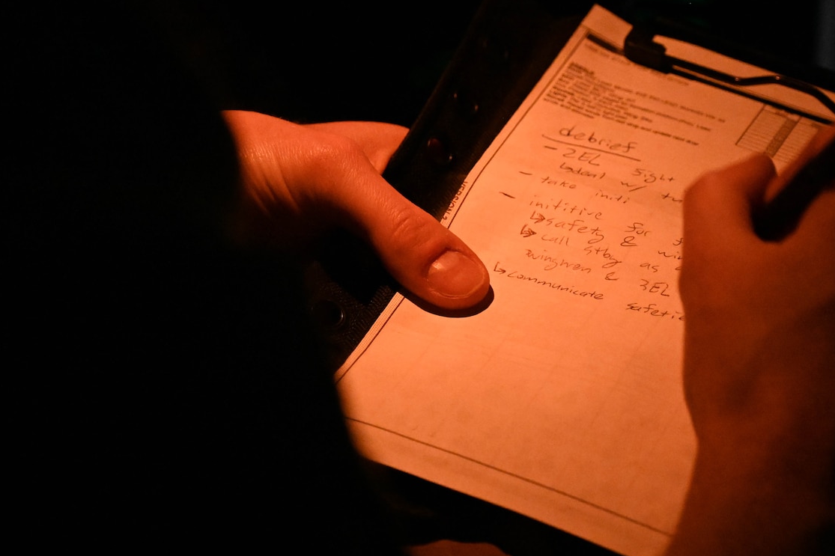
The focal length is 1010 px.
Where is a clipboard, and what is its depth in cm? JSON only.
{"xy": [490, 106], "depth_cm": 47.6}
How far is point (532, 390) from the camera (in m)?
0.393
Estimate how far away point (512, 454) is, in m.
0.376
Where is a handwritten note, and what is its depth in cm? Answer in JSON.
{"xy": [571, 301], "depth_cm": 41.6}
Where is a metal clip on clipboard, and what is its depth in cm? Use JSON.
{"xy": [700, 73], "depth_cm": 48.1}
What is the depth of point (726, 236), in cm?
33.5
